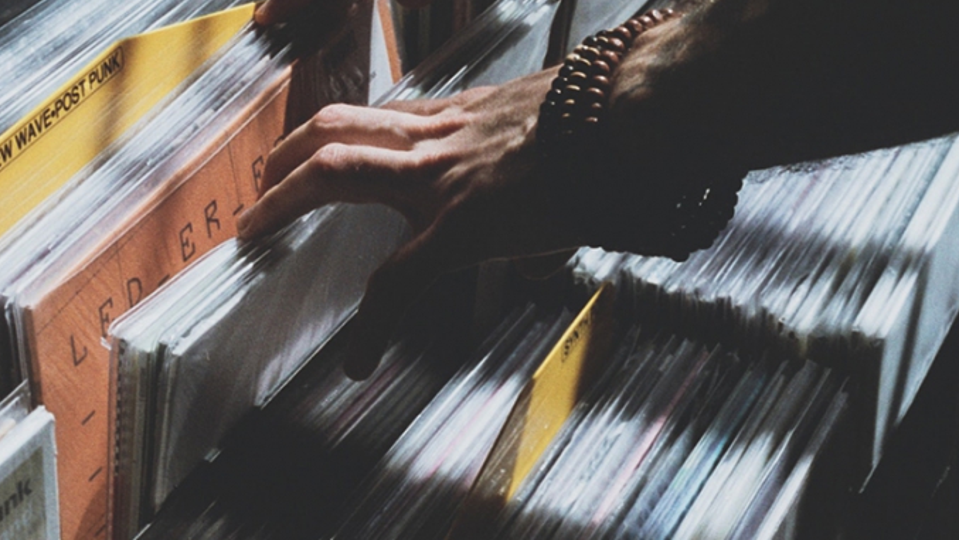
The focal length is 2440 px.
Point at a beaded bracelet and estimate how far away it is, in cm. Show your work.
Pixel: (621, 183)
Edge pixels: (567, 55), (683, 258)
Span in the image = sqrt((683 - 567)^2 + (258 - 55)^2) = 234 px
Actual span: about 12.5 cm
Distance from the camera = focal length * actual span / span in the image = 2440 * 12.5 / 234 = 130.3 cm
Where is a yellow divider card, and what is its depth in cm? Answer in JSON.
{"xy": [87, 119], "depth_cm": 129.6}
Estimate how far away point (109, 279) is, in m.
1.271
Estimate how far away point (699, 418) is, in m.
1.494
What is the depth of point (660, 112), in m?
1.302
